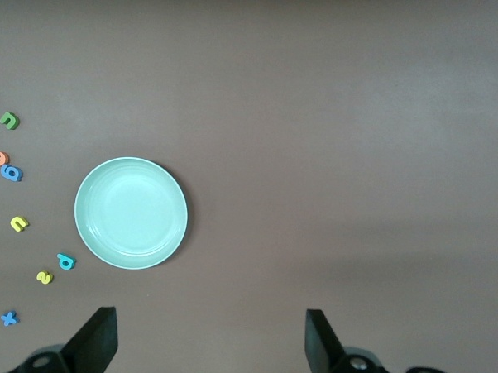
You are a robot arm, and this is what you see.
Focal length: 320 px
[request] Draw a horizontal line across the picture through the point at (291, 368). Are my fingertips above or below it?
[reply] above
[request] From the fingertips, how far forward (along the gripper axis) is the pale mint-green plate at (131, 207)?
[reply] 41.4 centimetres
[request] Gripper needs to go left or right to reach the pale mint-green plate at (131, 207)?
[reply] left
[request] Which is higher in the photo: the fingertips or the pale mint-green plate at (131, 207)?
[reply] the pale mint-green plate at (131, 207)
